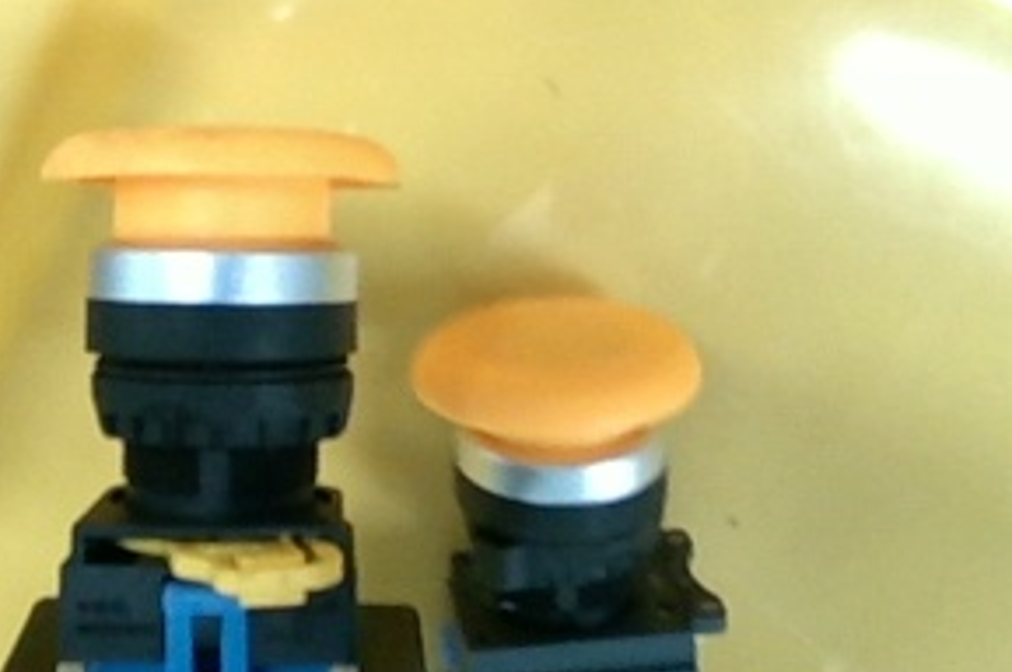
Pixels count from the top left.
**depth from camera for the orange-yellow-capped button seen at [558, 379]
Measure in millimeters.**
176 millimeters

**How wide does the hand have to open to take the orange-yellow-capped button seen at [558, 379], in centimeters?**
3.7 centimeters

